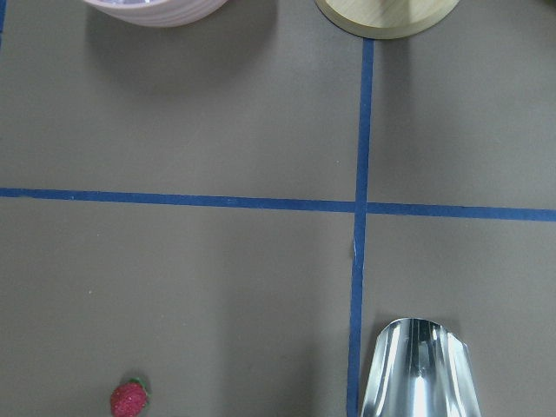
depth to the spot at (315,40)	38.0 cm.
depth to the spot at (519,35)	35.1 cm.
depth to the spot at (461,384)	32.1 cm.
depth to the spot at (496,372)	33.2 cm.
depth to the spot at (333,50)	37.6 cm.
depth to the spot at (140,400)	36.2 cm.
distance from the spot at (140,400) to the spot at (461,384)	27.6 cm.
camera depth of the spot at (102,327)	39.0 cm.
